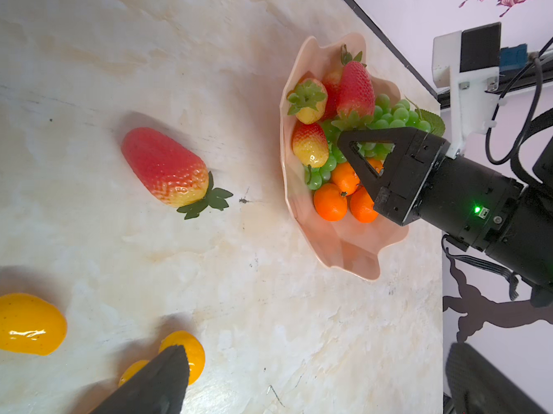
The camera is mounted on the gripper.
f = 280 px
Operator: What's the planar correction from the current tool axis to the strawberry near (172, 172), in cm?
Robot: Left 9.6 cm and up 2.2 cm.
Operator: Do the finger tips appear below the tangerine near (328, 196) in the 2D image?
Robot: Yes.
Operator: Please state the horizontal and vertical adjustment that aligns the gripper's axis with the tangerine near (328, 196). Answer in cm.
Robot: Right 1.8 cm and down 4.3 cm.
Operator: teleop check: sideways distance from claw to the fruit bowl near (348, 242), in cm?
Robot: Right 4.3 cm.
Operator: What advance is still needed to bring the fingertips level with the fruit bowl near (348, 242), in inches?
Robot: Approximately 8.6 in.
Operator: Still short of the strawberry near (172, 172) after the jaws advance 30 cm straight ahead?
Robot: No.
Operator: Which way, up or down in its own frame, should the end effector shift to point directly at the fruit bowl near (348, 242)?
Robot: Down.
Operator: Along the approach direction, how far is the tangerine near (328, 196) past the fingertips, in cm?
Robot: Approximately 22.0 cm.
